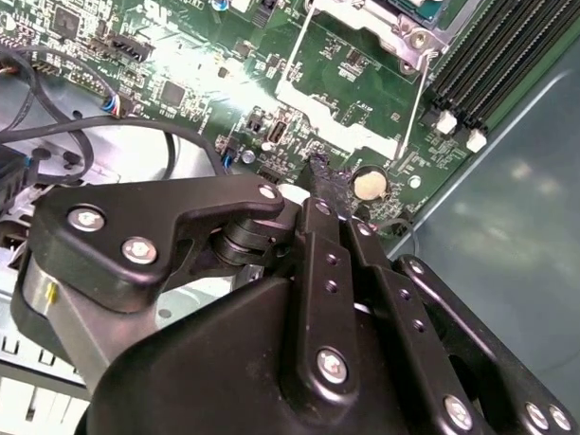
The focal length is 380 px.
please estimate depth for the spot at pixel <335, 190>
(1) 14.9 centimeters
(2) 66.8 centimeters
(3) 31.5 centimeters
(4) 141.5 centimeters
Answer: 1
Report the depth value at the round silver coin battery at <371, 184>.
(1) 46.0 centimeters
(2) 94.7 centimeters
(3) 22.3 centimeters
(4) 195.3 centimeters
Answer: 3
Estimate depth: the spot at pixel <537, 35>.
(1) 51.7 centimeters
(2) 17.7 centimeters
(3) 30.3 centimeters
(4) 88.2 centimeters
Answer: 2
